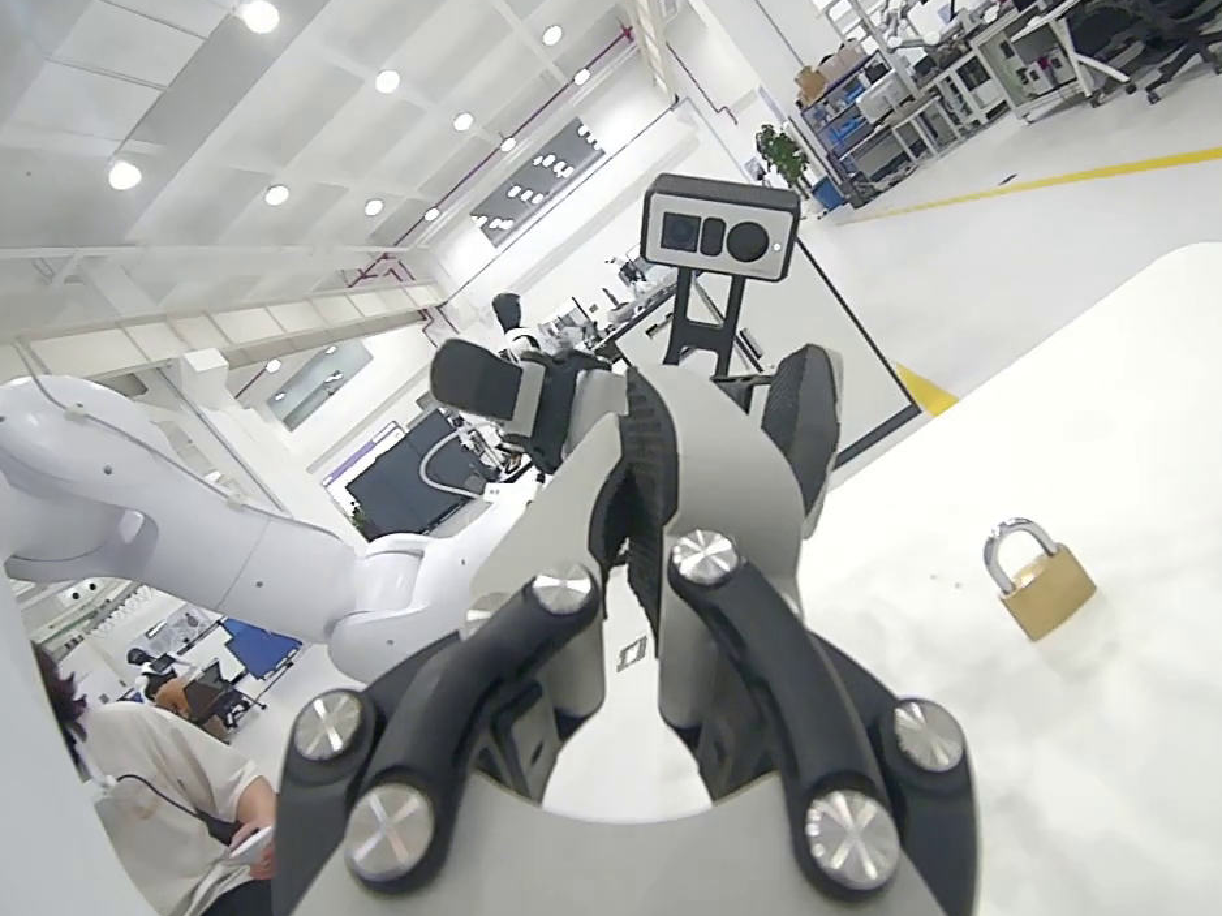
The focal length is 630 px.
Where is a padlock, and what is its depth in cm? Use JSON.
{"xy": [1042, 597], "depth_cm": 32.6}
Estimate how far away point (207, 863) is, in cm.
104.8
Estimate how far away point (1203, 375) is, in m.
0.391
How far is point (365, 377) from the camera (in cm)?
584.0
